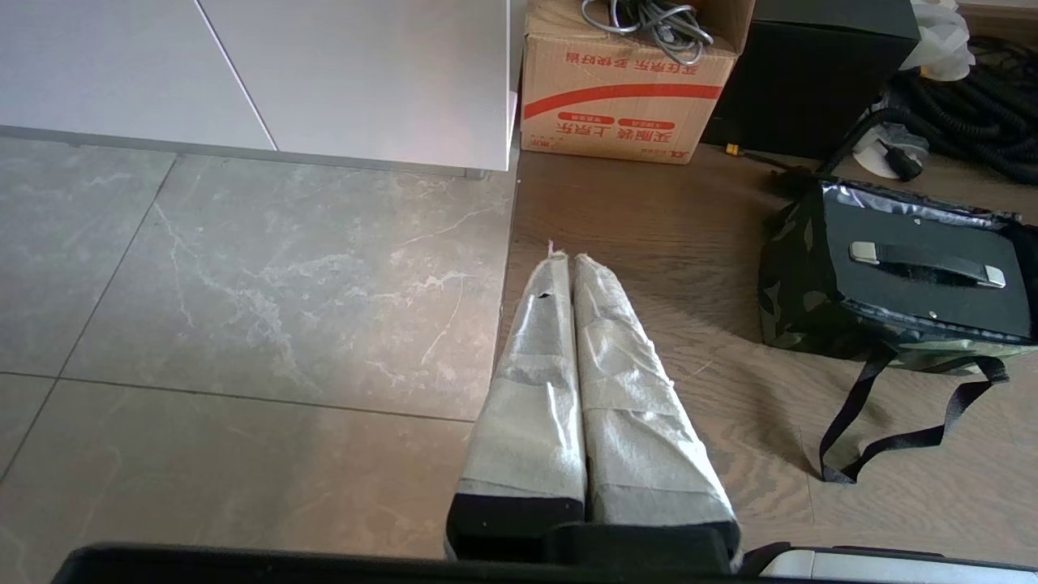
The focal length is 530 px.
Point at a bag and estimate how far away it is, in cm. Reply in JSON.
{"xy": [799, 285], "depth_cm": 73.6}
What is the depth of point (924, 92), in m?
0.977
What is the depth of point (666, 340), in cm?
80.7
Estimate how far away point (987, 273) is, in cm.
68.5
